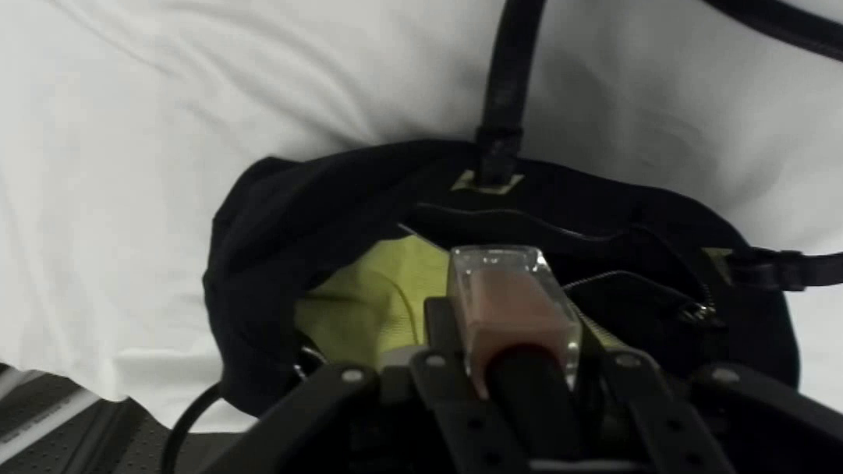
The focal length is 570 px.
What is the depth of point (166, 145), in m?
0.36
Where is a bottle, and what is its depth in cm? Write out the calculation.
Pixel: (511, 303)
Endpoints: (457, 324), (573, 308)
Apparent size = sqrt((573 - 457)^2 + (324 - 308)^2) = 117 px
Physical size ≈ 2.9 cm
Distance = focal length * physical size / apparent size = 570 * 2.9 / 117 = 14.1 cm
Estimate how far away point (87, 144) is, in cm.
37.4
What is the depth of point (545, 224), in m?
0.28
